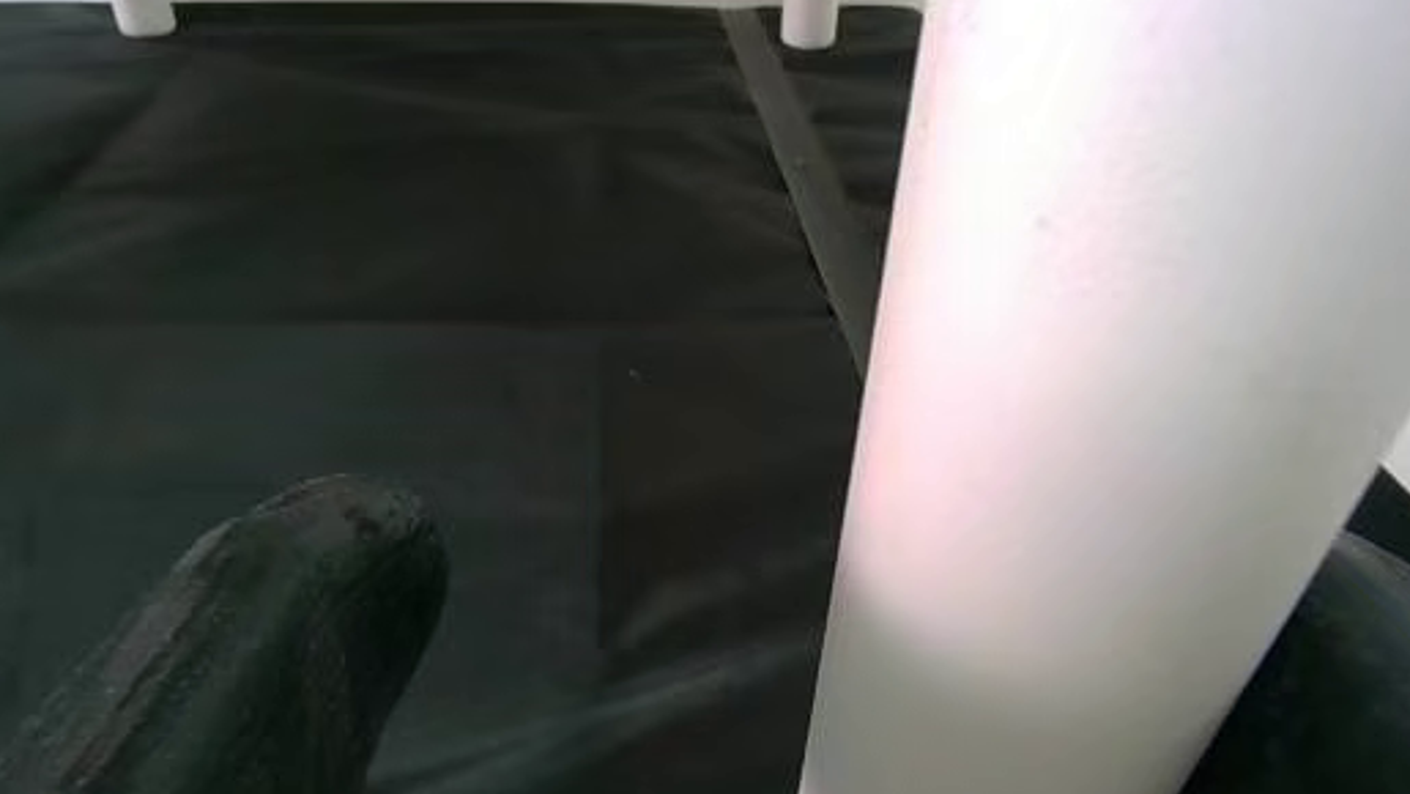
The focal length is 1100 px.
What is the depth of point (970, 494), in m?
0.064
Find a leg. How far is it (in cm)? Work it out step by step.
Location: (1058, 379)
Edge pixels: (865, 384), (1376, 465)
Size in pixels = √((1376 − 865)² + (465 − 384)²) = 517 px
Physical size ≈ 2.9 cm
Depth = focal length × physical size / size in pixels = 1100 × 2.9 / 517 = 6.2 cm
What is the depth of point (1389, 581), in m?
0.072
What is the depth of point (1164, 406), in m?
0.058
